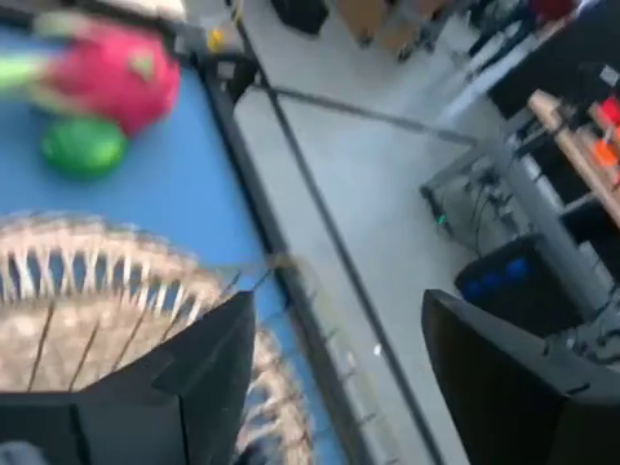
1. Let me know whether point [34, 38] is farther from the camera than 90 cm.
No
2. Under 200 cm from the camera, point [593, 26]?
No
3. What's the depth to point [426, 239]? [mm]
Approx. 2553 mm
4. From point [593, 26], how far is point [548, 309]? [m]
Approx. 3.019 m
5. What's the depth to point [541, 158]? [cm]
Approx. 293.2 cm
